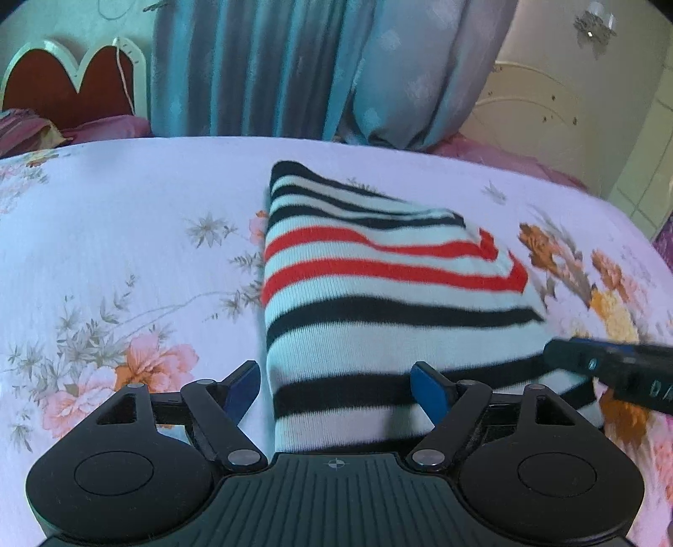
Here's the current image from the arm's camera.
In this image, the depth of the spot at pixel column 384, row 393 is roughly 150 millimeters.
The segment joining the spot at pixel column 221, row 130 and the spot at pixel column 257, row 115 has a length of 186 millimeters.
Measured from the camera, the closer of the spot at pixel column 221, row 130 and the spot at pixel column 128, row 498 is the spot at pixel column 128, row 498.
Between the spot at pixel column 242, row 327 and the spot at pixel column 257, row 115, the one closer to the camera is the spot at pixel column 242, row 327.
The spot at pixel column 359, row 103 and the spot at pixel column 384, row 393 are 1387 millimeters apart.
